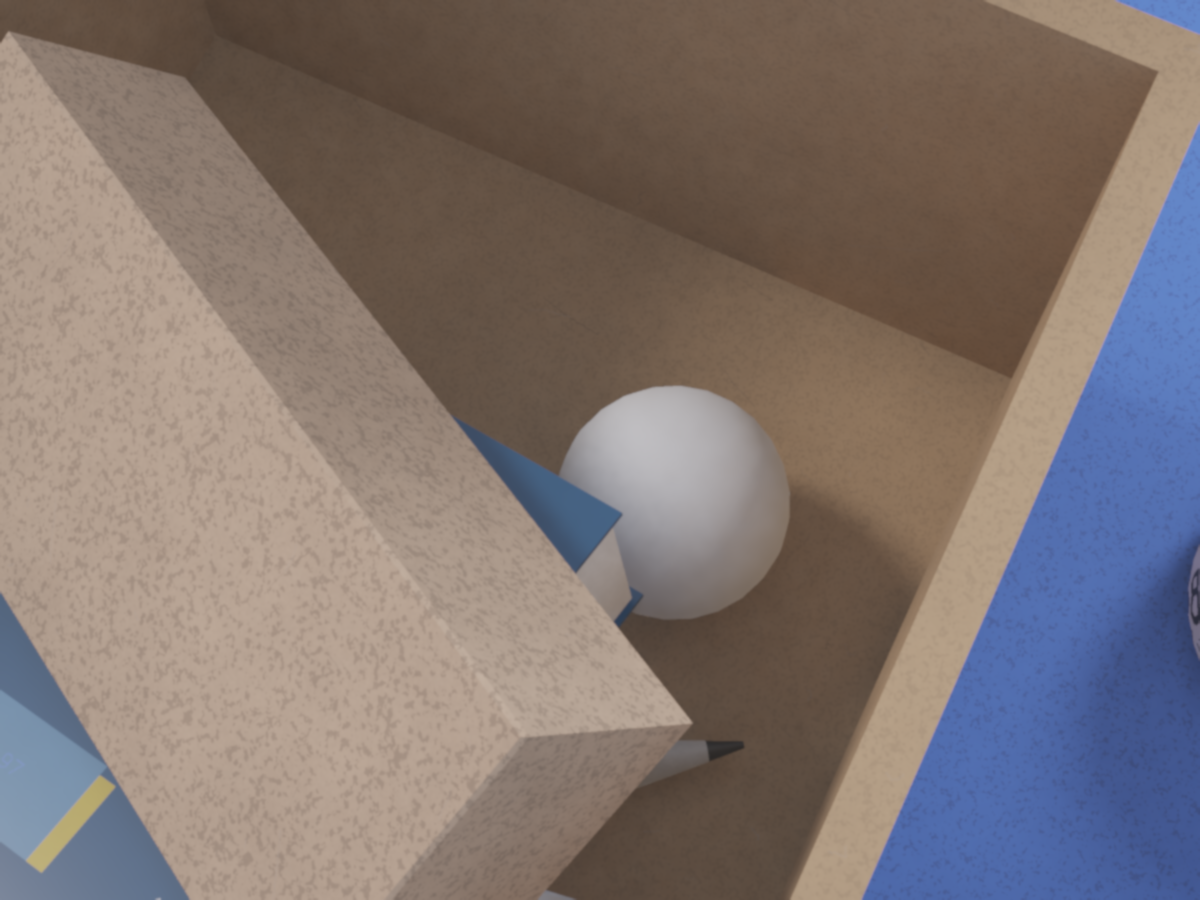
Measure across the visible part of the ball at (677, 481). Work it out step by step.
Physical span: about 5.5 cm
Endpoints: (630, 394), (740, 597)
Span in the image = sqrt((740 - 630)^2 + (597 - 394)^2) = 231 px
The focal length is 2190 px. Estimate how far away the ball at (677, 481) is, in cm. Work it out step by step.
Distance = focal length * physical span / span in the image = 2190 * 5.5 / 231 = 52.1 cm
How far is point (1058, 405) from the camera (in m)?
0.396
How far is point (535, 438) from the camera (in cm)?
57.1
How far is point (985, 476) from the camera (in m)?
0.392
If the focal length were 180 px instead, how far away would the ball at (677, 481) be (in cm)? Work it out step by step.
Distance = focal length * physical span / span in the image = 180 * 5.5 / 231 = 4.3 cm
